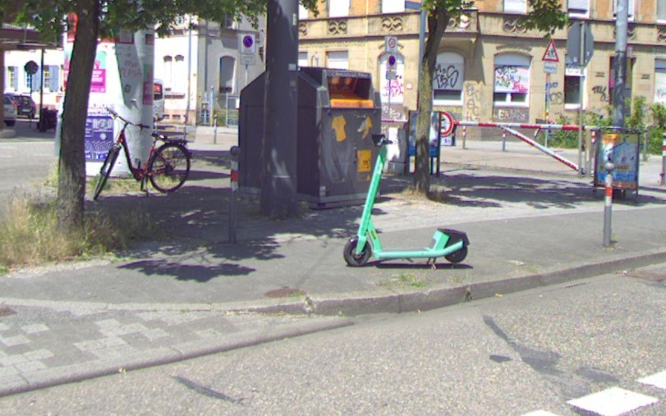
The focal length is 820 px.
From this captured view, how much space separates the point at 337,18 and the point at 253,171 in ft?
81.4

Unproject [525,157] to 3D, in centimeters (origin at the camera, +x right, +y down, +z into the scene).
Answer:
(529, -139, 2342)

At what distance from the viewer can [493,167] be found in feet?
64.6

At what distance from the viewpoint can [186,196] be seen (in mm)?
11169

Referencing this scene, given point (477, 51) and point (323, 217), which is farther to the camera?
point (477, 51)

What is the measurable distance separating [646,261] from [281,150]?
4.10 meters

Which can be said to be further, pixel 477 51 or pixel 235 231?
pixel 477 51

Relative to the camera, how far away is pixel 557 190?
14.6 m

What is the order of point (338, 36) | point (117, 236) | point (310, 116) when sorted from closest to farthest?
point (117, 236) → point (310, 116) → point (338, 36)

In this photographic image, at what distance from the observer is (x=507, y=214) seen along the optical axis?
11058 mm

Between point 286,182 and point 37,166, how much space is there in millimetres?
6848

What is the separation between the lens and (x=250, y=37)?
4357 cm

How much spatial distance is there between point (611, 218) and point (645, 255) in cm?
233

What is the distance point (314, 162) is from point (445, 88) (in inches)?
910

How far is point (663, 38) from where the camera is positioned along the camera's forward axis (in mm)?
35693

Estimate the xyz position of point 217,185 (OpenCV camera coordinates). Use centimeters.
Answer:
(-178, -32, 1242)

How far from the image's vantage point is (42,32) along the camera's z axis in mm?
7238

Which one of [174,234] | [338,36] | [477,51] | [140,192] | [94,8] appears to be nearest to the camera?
[174,234]

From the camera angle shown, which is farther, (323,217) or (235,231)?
(323,217)

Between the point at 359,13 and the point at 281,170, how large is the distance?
25.5 m

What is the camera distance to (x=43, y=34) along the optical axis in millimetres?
7159

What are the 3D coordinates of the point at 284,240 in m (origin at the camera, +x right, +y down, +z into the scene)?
(-0.51, 0.31, 8.44)

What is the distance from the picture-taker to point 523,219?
35.0 feet
